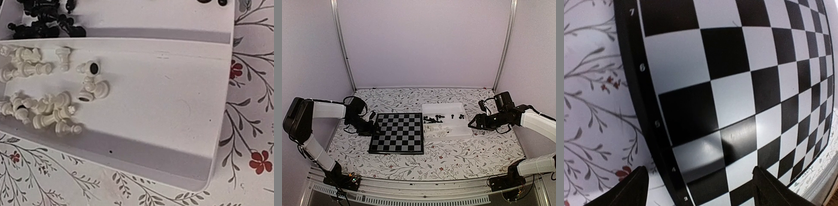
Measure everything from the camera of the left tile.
Input: Need to know how much deeper pixel (45, 153) is than pixel (202, 17). Report lengths in cm. Return JSON.
Output: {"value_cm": 4.5}
Input: Pixel (252, 53) and pixel (75, 10): how much farther off is the second one in cm? Return JSON.
Output: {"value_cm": 7.3}
Input: What depth would a depth sensor at the camera report for the tray at (157, 161) in cm? Return JSON.
Output: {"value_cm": 21.0}
Input: Compared with pixel (236, 184), is pixel (197, 17) closer to the camera? Return JSON.
Output: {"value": false}
